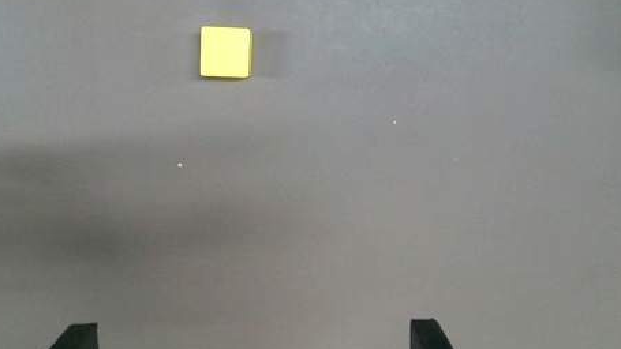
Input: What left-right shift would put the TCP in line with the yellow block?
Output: 4.8 centimetres left
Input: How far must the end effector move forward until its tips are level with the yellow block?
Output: approx. 37.8 centimetres
